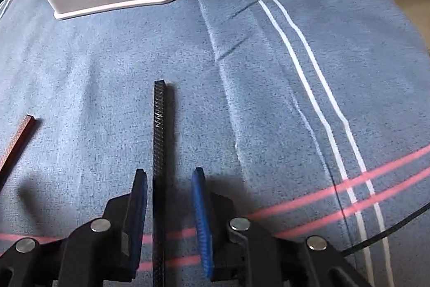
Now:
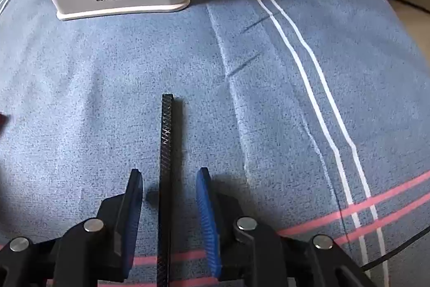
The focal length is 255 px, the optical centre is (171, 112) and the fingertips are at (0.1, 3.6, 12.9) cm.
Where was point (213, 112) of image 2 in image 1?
[204, 95]
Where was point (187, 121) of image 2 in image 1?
[179, 104]
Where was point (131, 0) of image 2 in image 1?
out of view
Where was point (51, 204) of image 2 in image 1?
[53, 190]
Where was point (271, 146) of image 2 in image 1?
[261, 124]
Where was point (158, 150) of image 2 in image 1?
[152, 133]
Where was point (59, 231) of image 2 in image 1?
[62, 218]
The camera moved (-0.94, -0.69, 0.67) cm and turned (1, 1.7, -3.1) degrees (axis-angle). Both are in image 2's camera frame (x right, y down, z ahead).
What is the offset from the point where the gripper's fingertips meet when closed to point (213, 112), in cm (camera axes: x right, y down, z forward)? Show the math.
In image 1: (204, 95)
Lens distortion: small
Without the rotation = (204, 95) rotated by (-1, -1.7, 3.1) degrees = (197, 101)
Shift in x = 197 - 213 = -16 px
Pixels from centre = 197 - 171 = 26 px
Depth = (focal length * move right - pixels from centre * move ahead) / shift = (255 * (-0.94) - 26 * 0.67) / (-16) = (-239.7 - 17.42) / (-16) = -257.12 / (-16) = 16.1 cm
Right of the camera = (x - centre x) * depth / focal length = (213 - 171) * 16.1 / 255 = 2.7 cm
Down from the camera = (y - centre y) * depth / focal length = (112 - 112) * 16.1 / 255 = 0.0 cm
From the fingertips = (right, down, depth) - fingertips = (2.7, 0.0, 16.1) - (0.1, 3.6, 12.9) = (2.6, -3.6, 3.2) cm
Would the fingertips close on that exact spot? no
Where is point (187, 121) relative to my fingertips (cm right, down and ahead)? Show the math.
In image 1: (179, 104)
Lens distortion: small
Without the rotation = (179, 104) rotated by (-1, -1.7, 3.1) degrees = (172, 109)
Shift in x = 172 - 187 = -15 px
Pixels from centre = 172 - 171 = 1 px
Depth = (focal length * move right - pixels from centre * move ahead) / shift = (255 * (-0.94) - 1 * 0.67) / (-15) = (-239.7 - 0.67) / (-15) = -240.37 / (-15) = 16.0 cm
Right of the camera = (x - centre x) * depth / focal length = (187 - 171) * 16.0 / 255 = 1.0 cm
Down from the camera = (y - centre y) * depth / focal length = (121 - 112) * 16.0 / 255 = 0.6 cm
From the fingertips = (right, down, depth) - fingertips = (1.0, 0.6, 16.0) - (0.1, 3.6, 12.9) = (0.9, -3.0, 3.1) cm
Would the fingertips close on that exact spot? no
